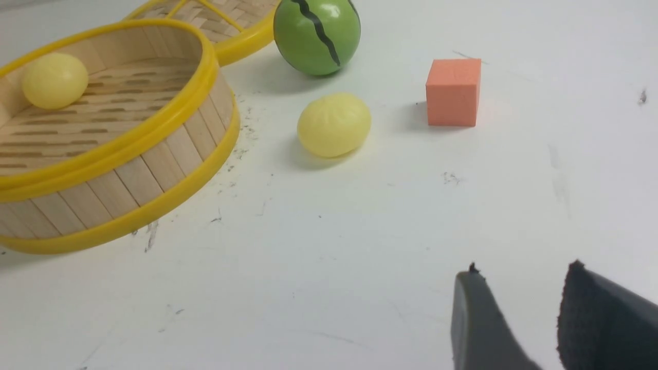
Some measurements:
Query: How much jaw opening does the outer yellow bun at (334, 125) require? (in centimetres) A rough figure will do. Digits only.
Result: 5
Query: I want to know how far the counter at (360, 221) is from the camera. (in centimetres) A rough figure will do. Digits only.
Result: 29
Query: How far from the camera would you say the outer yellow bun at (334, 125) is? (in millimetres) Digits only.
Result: 309
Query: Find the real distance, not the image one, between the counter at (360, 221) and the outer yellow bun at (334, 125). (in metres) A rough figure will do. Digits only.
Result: 0.07
